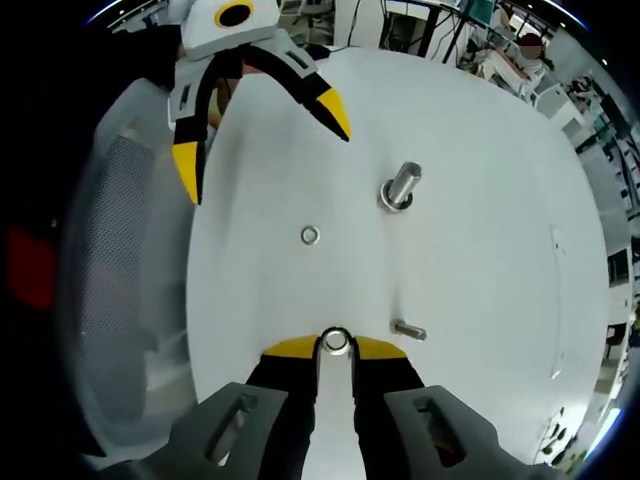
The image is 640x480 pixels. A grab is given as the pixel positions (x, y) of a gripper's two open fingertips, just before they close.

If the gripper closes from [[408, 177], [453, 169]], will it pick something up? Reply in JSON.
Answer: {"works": false, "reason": "finger_hits_object"}

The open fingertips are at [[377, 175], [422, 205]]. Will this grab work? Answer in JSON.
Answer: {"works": true}

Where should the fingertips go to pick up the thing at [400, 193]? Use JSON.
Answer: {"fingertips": [[383, 175], [419, 199]]}

